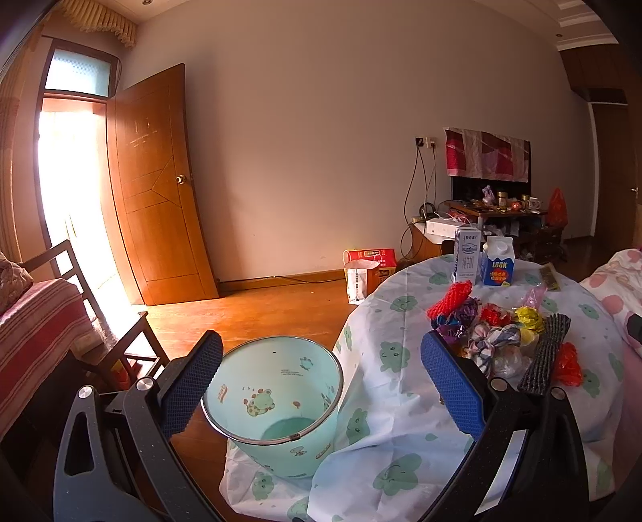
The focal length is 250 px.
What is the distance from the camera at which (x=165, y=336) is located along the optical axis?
143.1cm

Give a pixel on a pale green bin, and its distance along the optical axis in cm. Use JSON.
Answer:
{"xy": [277, 406], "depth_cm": 47.2}

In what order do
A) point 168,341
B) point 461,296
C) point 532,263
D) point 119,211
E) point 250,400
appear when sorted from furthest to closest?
point 119,211, point 168,341, point 532,263, point 250,400, point 461,296

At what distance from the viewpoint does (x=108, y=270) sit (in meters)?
1.939

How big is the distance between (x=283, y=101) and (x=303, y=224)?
94.2 cm

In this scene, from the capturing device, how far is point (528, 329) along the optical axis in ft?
0.876

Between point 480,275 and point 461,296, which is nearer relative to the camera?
point 461,296

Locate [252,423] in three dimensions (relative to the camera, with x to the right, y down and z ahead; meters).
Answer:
(-0.145, 0.333, 0.426)

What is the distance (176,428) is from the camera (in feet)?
0.202

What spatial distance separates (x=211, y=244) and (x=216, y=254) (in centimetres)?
9.2

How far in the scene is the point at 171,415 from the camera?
0.202 ft

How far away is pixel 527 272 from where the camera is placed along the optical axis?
491 millimetres

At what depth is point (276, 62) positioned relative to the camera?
1361 millimetres

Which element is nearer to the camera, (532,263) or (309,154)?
(532,263)

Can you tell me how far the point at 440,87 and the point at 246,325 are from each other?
2.311 m

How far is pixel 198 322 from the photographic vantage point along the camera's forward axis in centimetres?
157.3

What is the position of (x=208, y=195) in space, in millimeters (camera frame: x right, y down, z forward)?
(-855, -518, 1687)

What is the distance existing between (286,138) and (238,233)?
795 millimetres

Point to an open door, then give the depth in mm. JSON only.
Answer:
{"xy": [157, 193], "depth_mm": 1509}

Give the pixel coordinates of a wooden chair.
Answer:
[104, 321]
